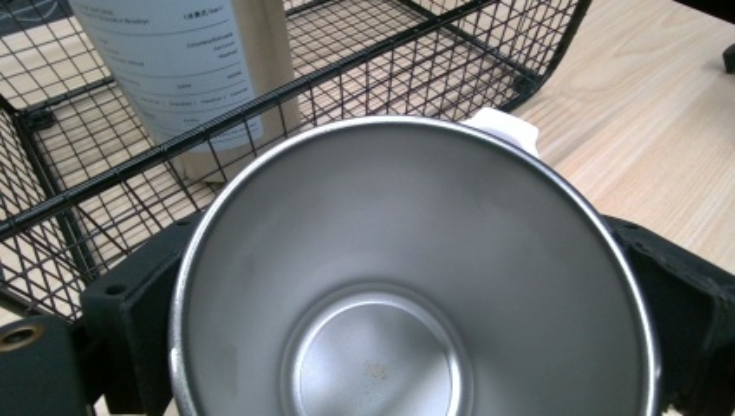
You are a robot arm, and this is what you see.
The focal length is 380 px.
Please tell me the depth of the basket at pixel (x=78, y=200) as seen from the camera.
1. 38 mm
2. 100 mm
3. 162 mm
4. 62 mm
2
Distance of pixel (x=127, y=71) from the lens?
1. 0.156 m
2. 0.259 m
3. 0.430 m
1
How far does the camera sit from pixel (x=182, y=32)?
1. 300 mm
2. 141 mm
2
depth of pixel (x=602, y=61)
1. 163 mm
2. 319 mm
2
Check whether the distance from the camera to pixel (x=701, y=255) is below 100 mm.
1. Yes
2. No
2
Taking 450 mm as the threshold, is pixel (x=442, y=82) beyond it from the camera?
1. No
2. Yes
1
